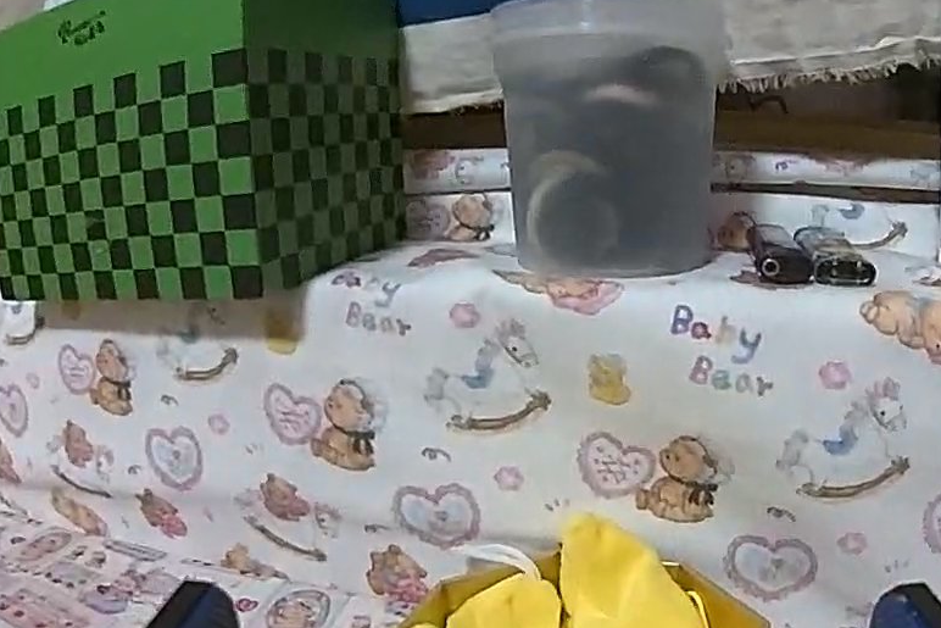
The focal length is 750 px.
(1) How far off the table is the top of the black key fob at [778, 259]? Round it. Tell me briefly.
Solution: Its top is 0.15 metres up.
